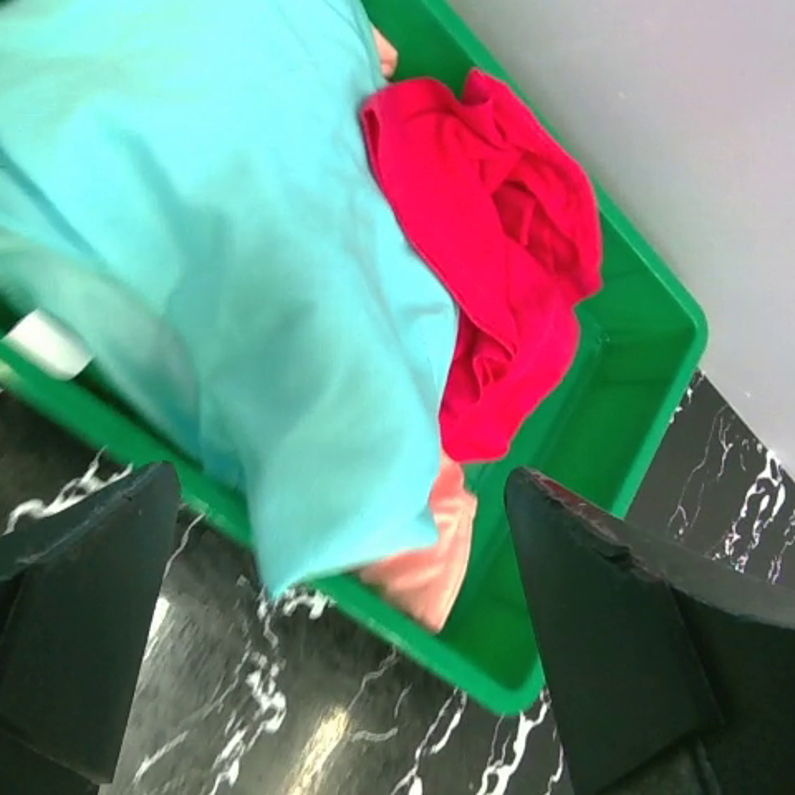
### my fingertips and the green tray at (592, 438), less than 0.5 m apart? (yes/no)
Yes.

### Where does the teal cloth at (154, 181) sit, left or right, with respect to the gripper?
Left.

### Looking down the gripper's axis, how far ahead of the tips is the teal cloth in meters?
0.111 m.

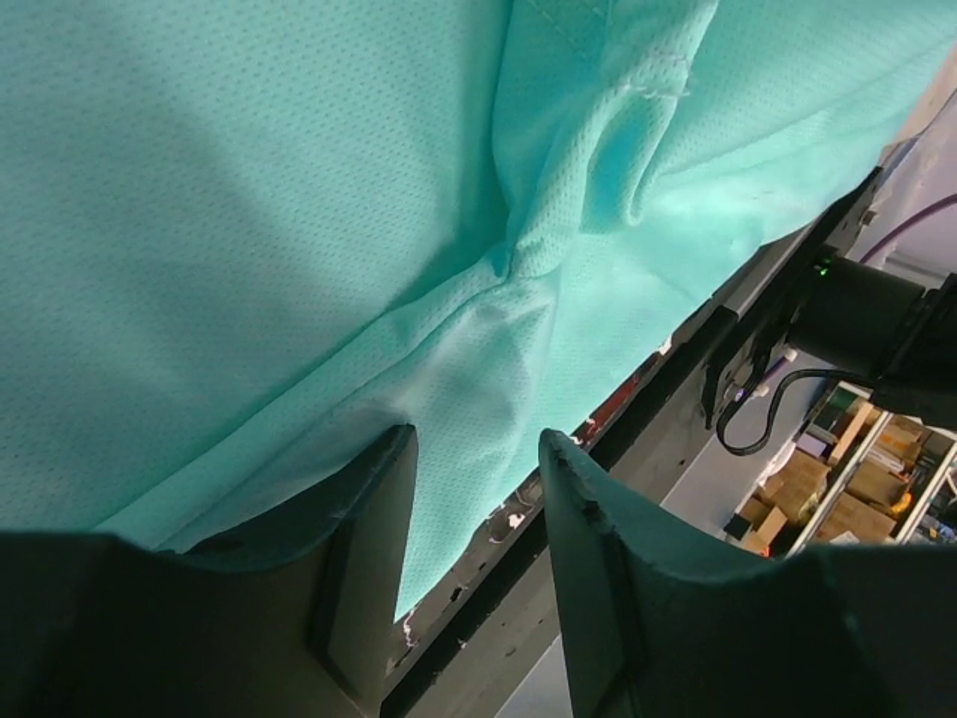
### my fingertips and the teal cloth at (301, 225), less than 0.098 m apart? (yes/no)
Yes.

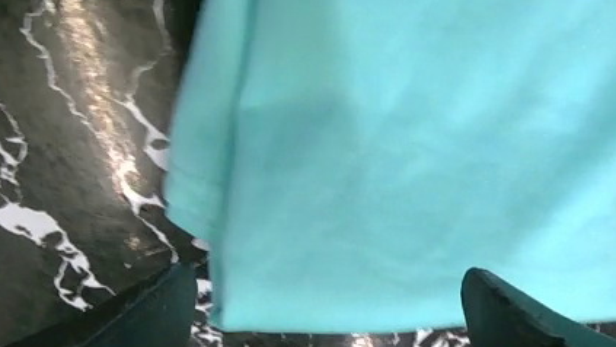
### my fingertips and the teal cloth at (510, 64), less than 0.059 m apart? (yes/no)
No.

